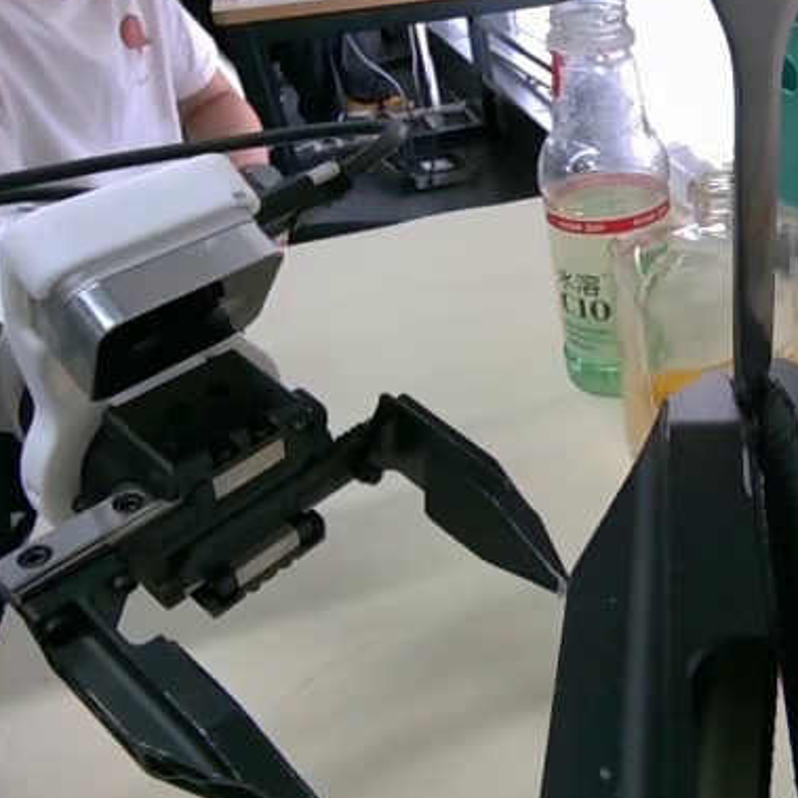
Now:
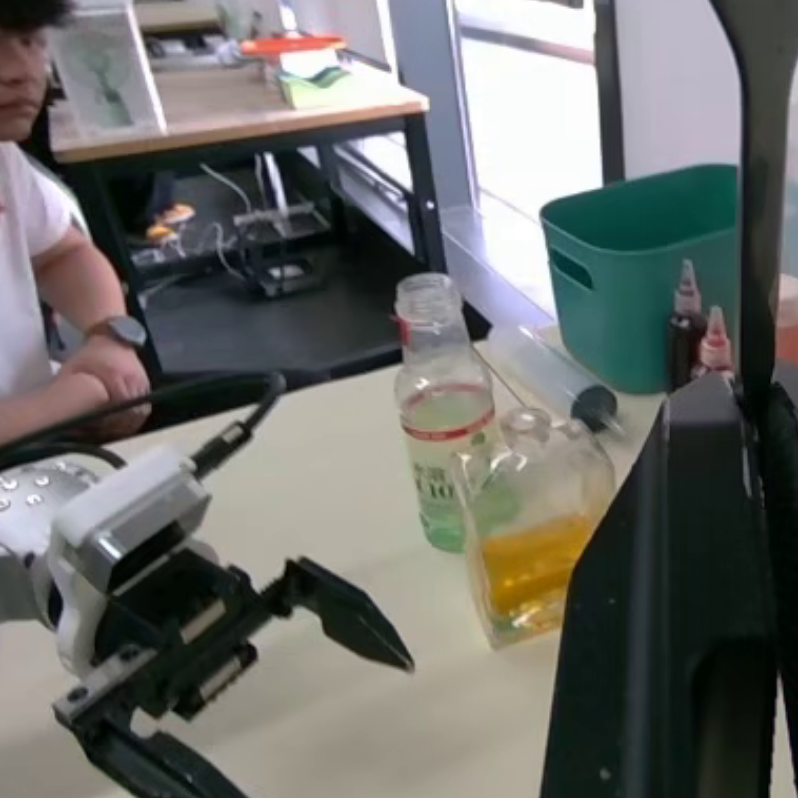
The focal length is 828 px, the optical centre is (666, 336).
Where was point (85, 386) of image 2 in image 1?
hidden
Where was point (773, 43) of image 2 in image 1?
moved
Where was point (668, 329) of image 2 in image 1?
out of view
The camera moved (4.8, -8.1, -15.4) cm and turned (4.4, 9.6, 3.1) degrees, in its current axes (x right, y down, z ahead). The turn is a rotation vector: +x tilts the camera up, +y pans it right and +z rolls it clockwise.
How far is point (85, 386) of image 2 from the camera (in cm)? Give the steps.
In image 1: hidden, so can't triangulate
Depth by eye ≈ 100.5 cm
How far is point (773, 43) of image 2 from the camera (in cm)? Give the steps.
In image 1: it moved, so can't triangulate
Depth by eye ≈ 8.4 cm
